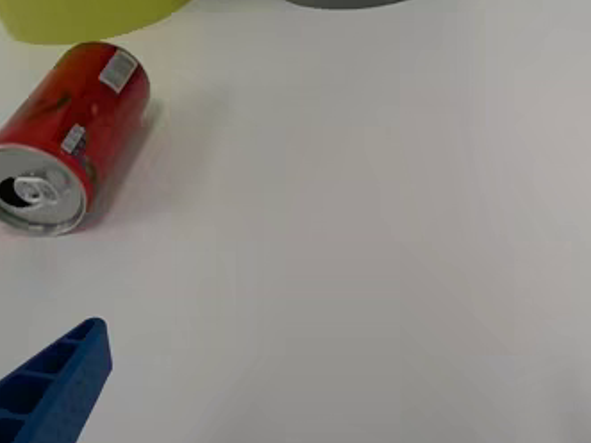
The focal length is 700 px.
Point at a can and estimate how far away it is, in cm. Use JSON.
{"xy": [54, 156], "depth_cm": 30.5}
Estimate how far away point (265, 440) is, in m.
0.23
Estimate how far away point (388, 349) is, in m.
0.26
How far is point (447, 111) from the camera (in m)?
0.38
